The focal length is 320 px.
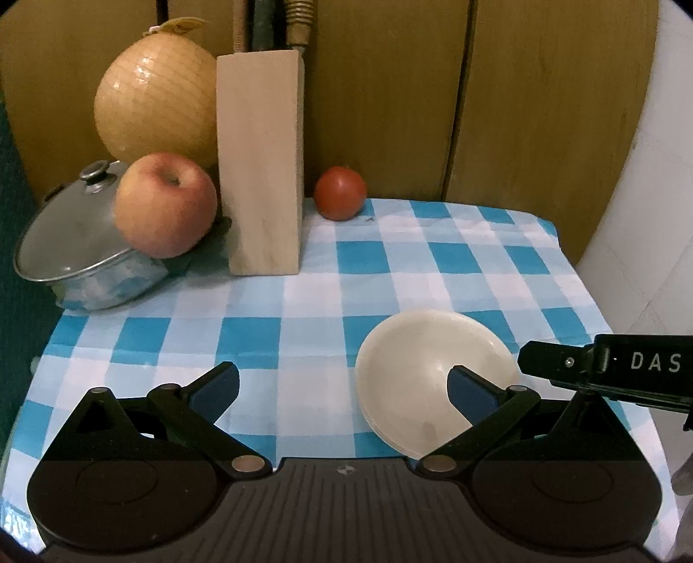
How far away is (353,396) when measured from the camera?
0.241 meters

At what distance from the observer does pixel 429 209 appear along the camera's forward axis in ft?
1.451

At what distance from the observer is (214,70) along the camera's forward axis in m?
0.228

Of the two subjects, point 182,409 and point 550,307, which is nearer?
point 182,409

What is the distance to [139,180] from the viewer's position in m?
0.177

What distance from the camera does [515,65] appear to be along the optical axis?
30.4cm

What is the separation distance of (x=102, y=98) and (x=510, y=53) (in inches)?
18.34

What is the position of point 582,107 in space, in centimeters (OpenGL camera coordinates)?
(35.5, 28.7, -33.2)

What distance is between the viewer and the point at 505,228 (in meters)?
0.430

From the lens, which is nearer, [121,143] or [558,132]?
[121,143]

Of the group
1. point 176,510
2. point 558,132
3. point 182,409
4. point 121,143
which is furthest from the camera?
point 558,132

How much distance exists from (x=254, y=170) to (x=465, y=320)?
0.217 meters

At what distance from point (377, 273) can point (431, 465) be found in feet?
0.936

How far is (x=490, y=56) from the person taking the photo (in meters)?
0.299

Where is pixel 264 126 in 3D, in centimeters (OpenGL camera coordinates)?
(-7.1, 14.5, -24.3)

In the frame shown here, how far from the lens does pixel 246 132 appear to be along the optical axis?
244 millimetres

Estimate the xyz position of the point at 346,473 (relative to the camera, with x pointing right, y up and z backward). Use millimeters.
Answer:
(0, -35, -58)

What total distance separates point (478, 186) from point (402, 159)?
0.418 ft

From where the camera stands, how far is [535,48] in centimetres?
27.9

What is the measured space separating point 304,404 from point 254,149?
0.215m

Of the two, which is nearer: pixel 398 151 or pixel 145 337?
pixel 145 337

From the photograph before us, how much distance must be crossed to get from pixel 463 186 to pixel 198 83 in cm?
37.8

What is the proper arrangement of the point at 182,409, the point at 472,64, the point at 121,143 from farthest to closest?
the point at 472,64 > the point at 121,143 > the point at 182,409
